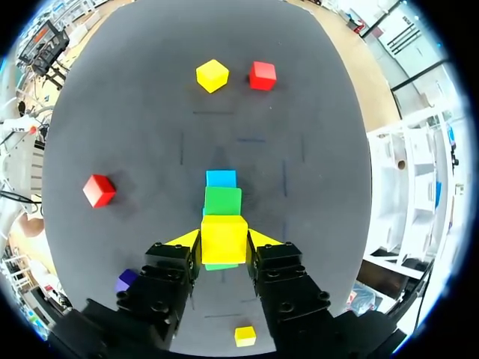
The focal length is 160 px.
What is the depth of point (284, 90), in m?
0.21
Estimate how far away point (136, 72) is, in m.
0.18
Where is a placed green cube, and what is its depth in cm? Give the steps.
Position in the image: (221, 200)
Edges: (205, 200), (241, 200)
Apparent size = 241 - 205 = 36 px
True size ≈ 3.0 cm
Depth = focal length * true size / apparent size = 160 * 3.0 / 36 = 13.3 cm
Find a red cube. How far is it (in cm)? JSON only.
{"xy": [262, 75], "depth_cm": 17.5}
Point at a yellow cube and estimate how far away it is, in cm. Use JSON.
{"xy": [212, 74], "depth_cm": 16.6}
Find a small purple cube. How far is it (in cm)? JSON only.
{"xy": [129, 276], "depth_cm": 14.9}
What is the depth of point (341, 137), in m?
0.21
